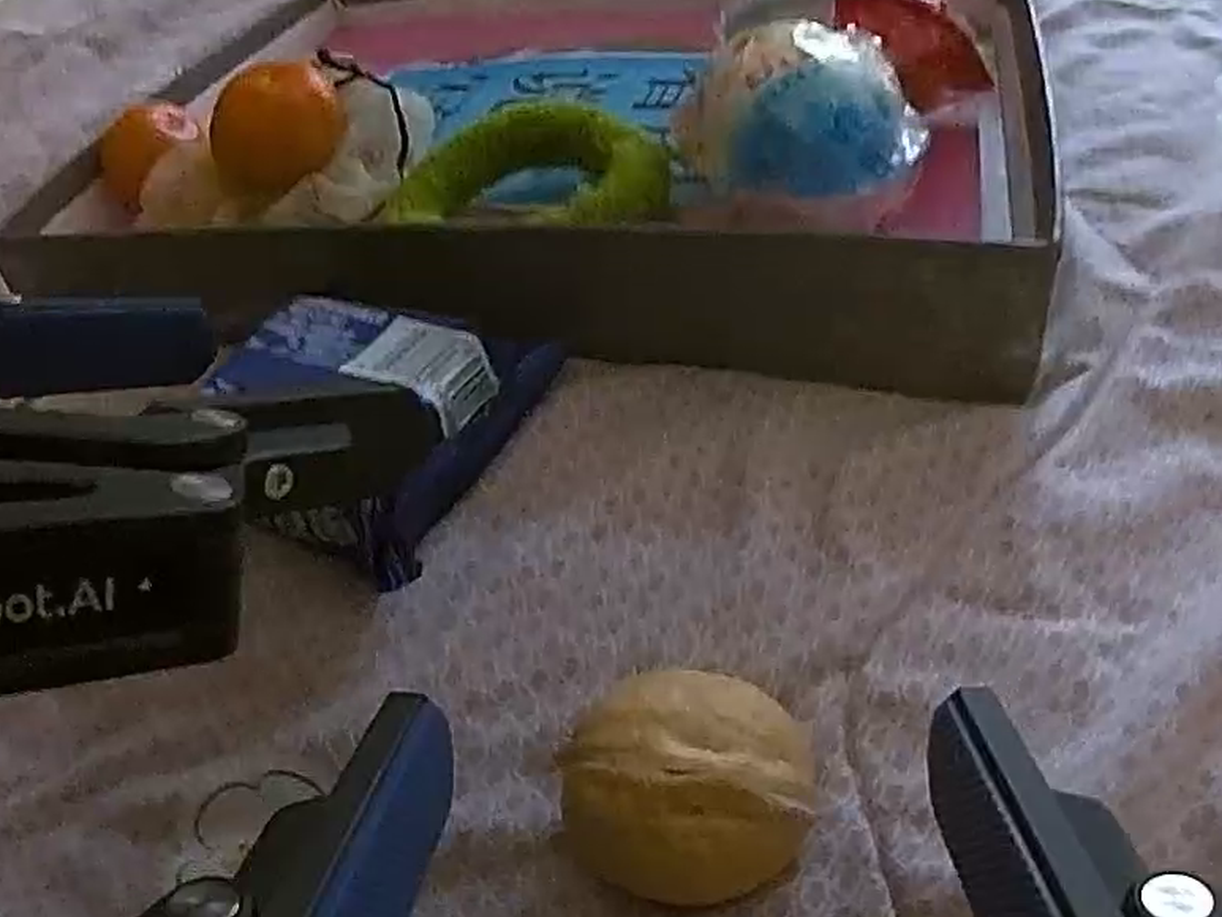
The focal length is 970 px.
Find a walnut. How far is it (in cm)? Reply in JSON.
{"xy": [690, 788], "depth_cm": 11.6}
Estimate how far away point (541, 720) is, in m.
0.147
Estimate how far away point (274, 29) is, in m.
0.359
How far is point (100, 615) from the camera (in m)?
0.083
